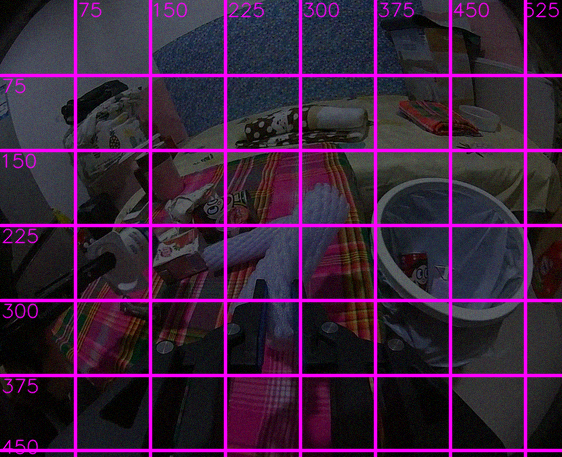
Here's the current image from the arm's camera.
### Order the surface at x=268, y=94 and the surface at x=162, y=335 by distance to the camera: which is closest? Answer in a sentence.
The surface at x=162, y=335 is closer.

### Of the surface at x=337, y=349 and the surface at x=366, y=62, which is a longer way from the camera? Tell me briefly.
Probably the surface at x=366, y=62.

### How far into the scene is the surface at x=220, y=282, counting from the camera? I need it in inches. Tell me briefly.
About 9.8 in from the camera.

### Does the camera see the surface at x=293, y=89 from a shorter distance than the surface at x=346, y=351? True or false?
False.

